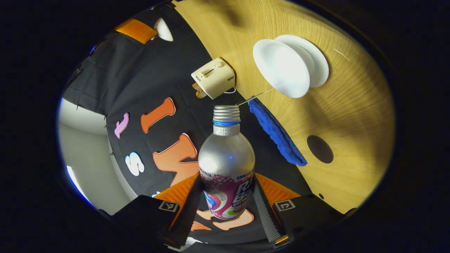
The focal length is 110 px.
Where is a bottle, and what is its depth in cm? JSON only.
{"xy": [226, 165], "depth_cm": 9.0}
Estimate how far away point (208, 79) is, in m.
0.398
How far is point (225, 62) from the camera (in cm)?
38.3
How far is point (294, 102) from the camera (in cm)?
19.8
